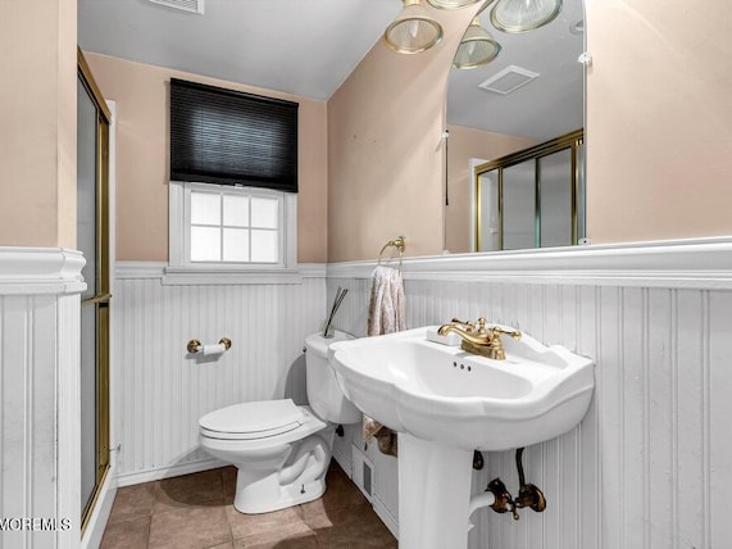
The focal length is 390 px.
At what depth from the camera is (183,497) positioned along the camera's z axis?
189cm

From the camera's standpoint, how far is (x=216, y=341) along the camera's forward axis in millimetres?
2171

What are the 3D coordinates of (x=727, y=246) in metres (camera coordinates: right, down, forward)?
(0.59, -0.05, 0.65)

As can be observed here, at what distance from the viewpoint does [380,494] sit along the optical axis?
174 cm

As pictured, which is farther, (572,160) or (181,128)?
(181,128)

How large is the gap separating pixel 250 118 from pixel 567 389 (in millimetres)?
2172

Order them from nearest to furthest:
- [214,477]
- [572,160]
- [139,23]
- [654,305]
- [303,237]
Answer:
[654,305]
[572,160]
[139,23]
[214,477]
[303,237]

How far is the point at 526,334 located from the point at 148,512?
1.86 metres

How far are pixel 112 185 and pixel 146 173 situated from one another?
0.19 metres

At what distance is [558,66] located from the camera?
1010 millimetres

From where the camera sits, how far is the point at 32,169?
0.85 m

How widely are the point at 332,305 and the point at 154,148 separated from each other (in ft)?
4.31

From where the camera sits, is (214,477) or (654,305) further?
(214,477)

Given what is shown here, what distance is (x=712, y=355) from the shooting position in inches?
27.1

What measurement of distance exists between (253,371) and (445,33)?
1925 millimetres

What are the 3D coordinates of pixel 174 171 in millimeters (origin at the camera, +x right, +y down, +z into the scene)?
(-1050, -566, 2093)

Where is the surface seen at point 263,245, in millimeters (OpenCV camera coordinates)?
(-649, -182, 2419)

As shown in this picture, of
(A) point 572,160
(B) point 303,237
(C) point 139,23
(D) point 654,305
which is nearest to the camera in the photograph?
(D) point 654,305

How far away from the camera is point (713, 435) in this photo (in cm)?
69

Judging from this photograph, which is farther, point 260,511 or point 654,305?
point 260,511

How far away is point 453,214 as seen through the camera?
54.9 inches

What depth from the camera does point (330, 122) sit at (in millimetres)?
2471

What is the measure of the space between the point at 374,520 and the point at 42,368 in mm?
1444
